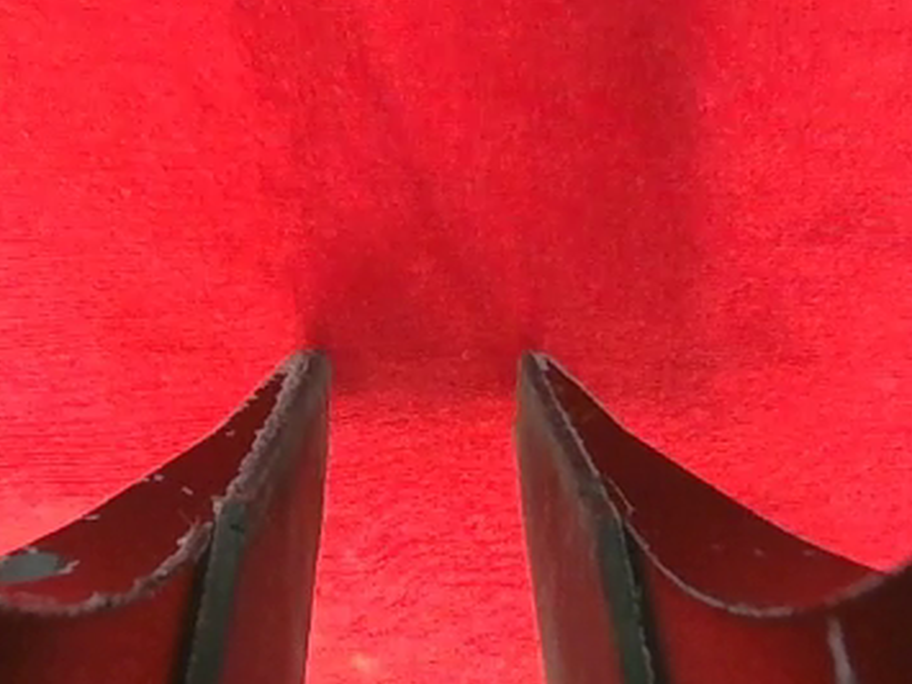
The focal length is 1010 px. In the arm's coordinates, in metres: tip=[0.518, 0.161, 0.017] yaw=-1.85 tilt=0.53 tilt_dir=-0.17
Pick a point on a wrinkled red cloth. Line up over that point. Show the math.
Wrinkled red cloth: pixel (119, 11)
Going straight down, the gripper lands at: (417, 378)
Error right in the picture: about -0.038 m
Error up in the picture: about 0.054 m
Picture right, in the arm's axes = (cos(yaw), sin(yaw)) = (cos(-1.85), sin(-1.85)) = (-0.276, -0.961)
Picture up, in the arm's axes = (-sin(yaw), cos(yaw)) = (0.961, -0.276)
Move = error right * picture right + error up * picture up = -0.038 * (-0.276, -0.961) + 0.054 * (0.961, -0.276) = (0.062, 0.022) m
Target = tip + move = (0.518, 0.161) + (0.062, 0.022) = (0.580, 0.183) m
Distance to move = sqrt(0.062^2 + 0.022^2) = 0.066 m
Lined up before moving (within 0.02 m)? 0.066 >= 0.02, so no
